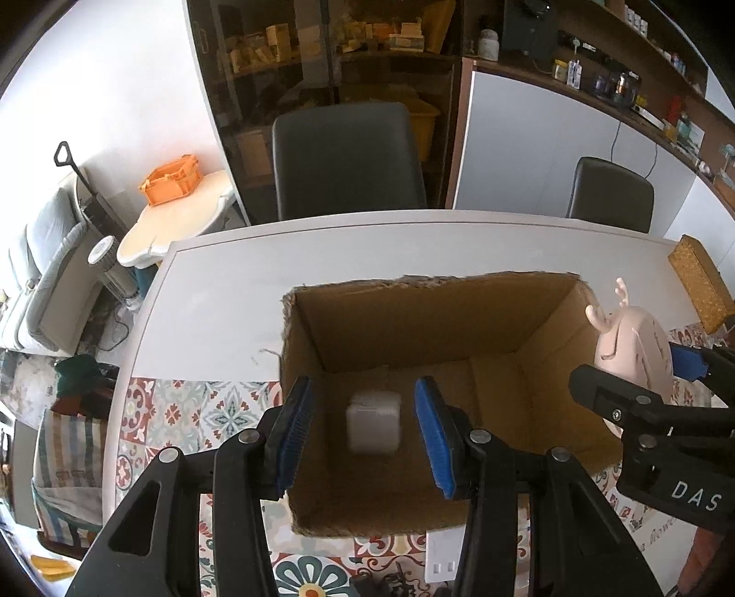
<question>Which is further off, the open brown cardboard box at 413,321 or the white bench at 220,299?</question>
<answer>white bench</answer>
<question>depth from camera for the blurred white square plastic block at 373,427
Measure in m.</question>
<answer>0.241</answer>
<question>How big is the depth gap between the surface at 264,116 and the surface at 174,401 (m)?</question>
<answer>0.492</answer>
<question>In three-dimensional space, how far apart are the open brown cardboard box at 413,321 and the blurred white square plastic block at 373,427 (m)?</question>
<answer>0.103</answer>
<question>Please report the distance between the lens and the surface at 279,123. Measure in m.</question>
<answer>0.581</answer>
